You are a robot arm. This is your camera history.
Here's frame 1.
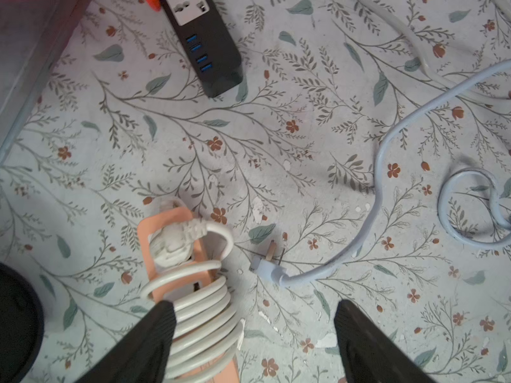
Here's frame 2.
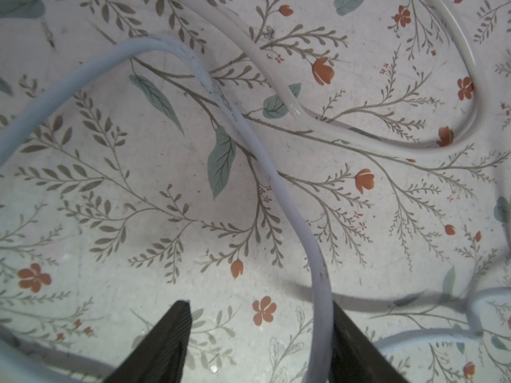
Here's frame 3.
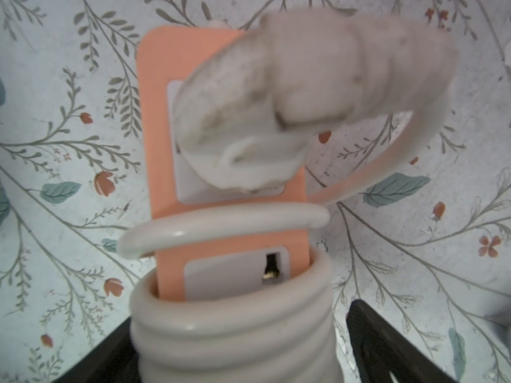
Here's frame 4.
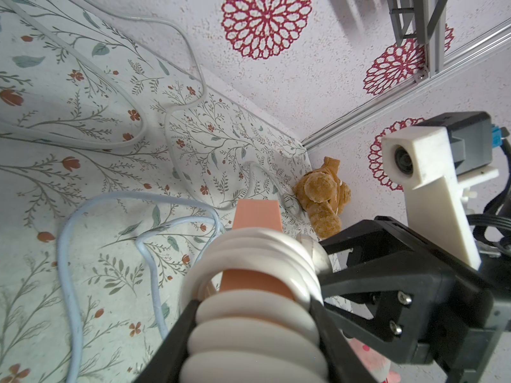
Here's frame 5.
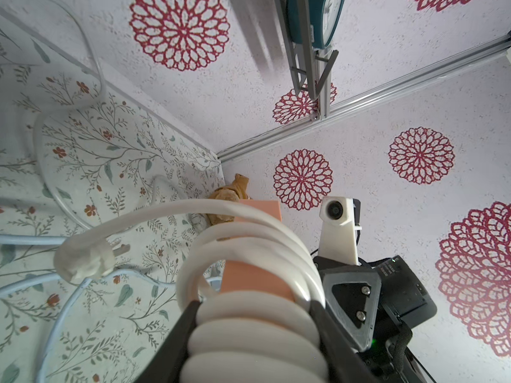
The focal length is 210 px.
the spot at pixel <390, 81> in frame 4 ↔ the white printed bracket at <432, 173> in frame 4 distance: 66 centimeters
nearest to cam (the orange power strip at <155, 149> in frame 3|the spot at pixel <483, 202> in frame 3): the orange power strip at <155, 149> in frame 3
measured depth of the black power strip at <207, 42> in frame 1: 21 centimeters
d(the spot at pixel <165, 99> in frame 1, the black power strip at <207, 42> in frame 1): 7 centimeters
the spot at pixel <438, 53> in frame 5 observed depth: 60 centimeters
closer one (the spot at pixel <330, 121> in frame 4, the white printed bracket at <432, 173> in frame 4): the white printed bracket at <432, 173> in frame 4
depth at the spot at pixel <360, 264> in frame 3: 12 centimeters
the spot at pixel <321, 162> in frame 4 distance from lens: 81 centimeters
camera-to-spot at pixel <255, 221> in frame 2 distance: 13 centimeters
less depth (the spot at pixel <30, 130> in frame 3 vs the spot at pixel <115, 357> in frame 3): the spot at pixel <115, 357> in frame 3
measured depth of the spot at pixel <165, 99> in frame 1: 24 centimeters
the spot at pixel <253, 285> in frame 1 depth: 23 centimeters
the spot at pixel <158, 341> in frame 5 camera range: 34 centimeters
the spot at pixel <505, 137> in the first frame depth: 24 centimeters
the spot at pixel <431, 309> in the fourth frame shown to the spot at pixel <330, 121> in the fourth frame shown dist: 72 centimeters
